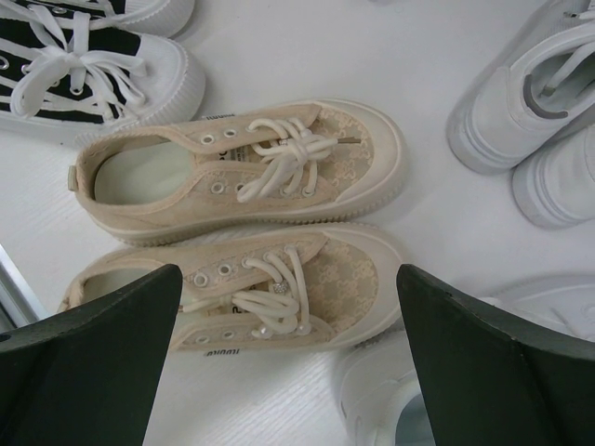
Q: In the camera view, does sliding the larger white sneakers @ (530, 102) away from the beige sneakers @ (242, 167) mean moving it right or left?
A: right
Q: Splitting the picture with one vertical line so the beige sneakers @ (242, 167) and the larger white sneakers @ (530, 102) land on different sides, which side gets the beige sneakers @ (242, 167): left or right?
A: left
